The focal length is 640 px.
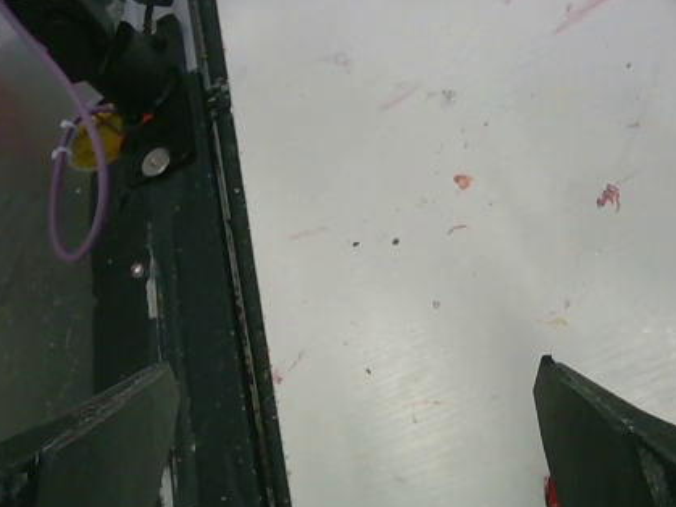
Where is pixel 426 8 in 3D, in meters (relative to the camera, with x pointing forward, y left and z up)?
(0.499, -0.069, 0.189)

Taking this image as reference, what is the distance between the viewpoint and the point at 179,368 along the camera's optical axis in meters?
0.45

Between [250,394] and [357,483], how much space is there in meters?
0.10

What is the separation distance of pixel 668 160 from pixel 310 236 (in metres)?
0.23

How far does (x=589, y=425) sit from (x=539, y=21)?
1.298 ft

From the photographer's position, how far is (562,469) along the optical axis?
0.12 metres

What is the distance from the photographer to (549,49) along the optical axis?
1.400ft

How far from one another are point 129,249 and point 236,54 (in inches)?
7.86

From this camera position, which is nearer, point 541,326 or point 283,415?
point 541,326

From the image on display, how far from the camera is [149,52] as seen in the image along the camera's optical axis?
57.2cm

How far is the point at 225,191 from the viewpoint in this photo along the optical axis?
513 millimetres

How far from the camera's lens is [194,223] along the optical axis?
50.9 centimetres

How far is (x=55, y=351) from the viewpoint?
0.52m

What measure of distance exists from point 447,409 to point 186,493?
7.05 inches

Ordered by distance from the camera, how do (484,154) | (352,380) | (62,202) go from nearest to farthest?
1. (352,380)
2. (484,154)
3. (62,202)

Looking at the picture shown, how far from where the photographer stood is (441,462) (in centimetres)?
33.3

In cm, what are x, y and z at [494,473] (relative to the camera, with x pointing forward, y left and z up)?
(31.8, -8.1, -11.5)

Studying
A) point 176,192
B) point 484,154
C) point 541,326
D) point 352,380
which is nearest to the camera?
point 541,326

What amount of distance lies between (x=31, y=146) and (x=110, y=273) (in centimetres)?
23.2

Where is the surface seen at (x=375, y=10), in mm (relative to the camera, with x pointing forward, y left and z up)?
(526, -31, 196)

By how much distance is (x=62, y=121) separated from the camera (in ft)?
2.17

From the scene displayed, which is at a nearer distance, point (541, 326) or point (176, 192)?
point (541, 326)

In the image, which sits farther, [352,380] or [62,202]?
[62,202]
